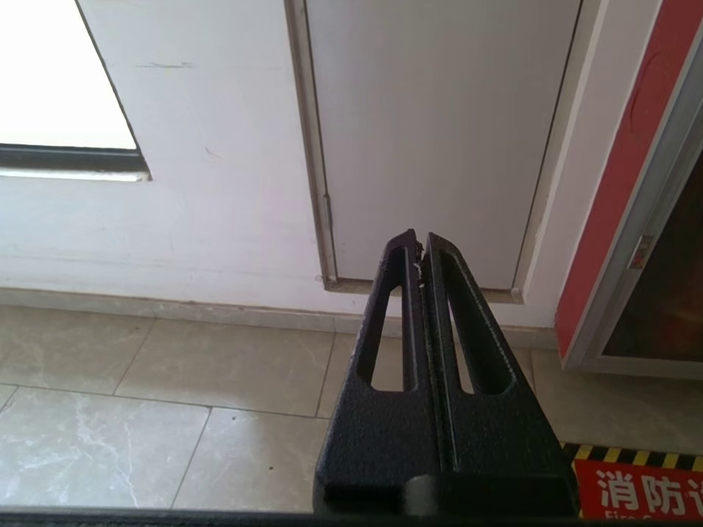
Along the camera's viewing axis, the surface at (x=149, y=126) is 43.8 inches out.
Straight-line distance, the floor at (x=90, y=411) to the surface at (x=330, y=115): 42.0 inches.
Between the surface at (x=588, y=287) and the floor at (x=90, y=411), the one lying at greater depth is the floor at (x=90, y=411).
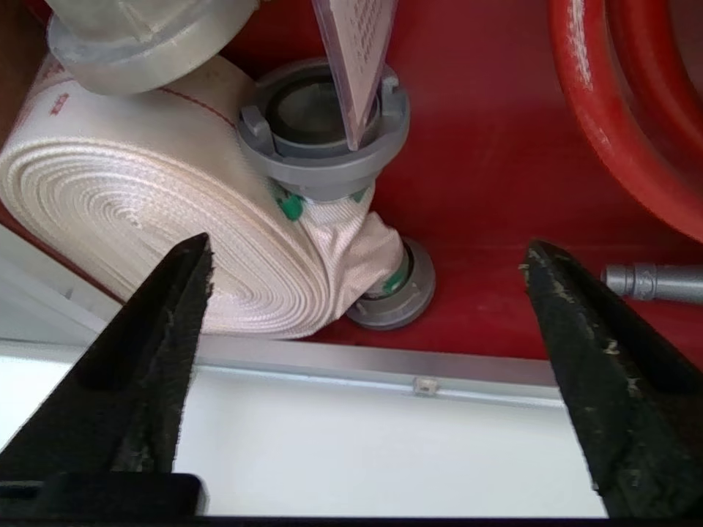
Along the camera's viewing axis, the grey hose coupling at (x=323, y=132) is 11.5 inches out.
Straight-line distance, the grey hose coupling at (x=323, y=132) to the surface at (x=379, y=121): 1.4 inches.
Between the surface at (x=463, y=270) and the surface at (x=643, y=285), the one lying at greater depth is the surface at (x=463, y=270).
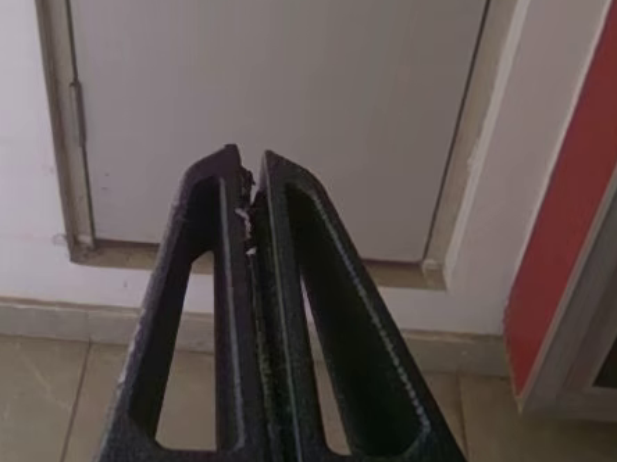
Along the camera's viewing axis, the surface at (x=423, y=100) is 47.1 inches out.
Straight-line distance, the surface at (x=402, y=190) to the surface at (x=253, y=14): 13.8 inches.
